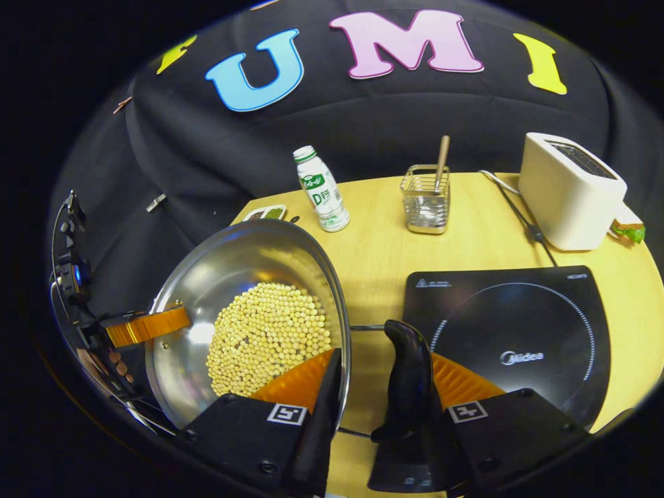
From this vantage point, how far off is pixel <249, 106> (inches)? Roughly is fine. 21 inches
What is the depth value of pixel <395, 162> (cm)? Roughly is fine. 62 centimetres
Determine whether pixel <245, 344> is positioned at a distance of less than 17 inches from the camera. Yes
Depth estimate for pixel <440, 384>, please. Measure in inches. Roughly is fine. 3 inches
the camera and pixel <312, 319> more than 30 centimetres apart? No
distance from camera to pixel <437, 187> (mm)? 348 millimetres
